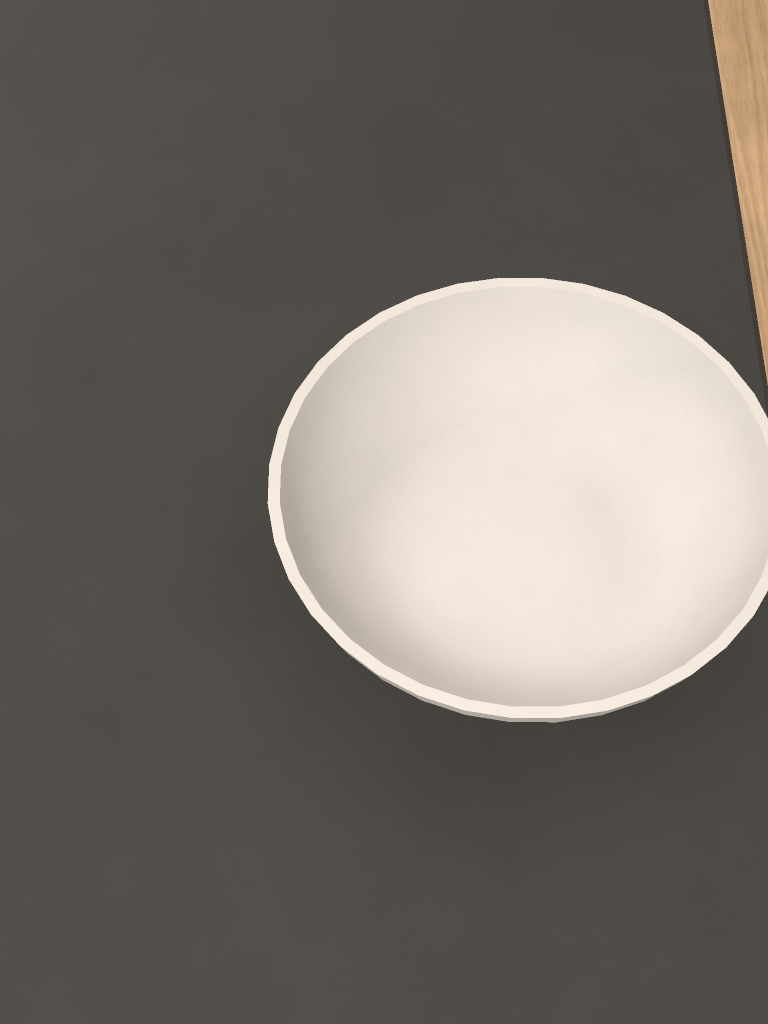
Let me know the depth of point <157, 482>. Reply in plain English.
Answer: The estimated depth of point <157, 482> from the camera is 0.580 m.
Can you measure point <560, 829> to the bowl @ <524, 499>? Reply in plain English.
Answer: The real-world distance between point <560, 829> and the bowl @ <524, 499> is approximately 0.093 m.
the depth at the bowl @ <524, 499>? Reply in plain English.
Answer: The estimated depth of the bowl @ <524, 499> from the camera is 0.572 m.
Estimate the distance between the camera and point <411, 348>. Reply in plain English.
Answer: The photo places point <411, 348> at a depth of 0.574 m.
Point <560, 829> is less than 0.2 m from camera, true?
Answer: no
what is distance of point <637, 438> to the camera
Reply in plain English.
Answer: The photo places point <637, 438> at a depth of 0.576 m.
Estimate the camera's range to point <355, 813>. Reply in plain English.
Answer: Point <355, 813> appears at a camera distance of 0.530 m.
Give the depth of point <106, 420> relative to the camera. Reply in plain English.
Answer: Looking through the camera, point <106, 420> is about 0.591 m away.
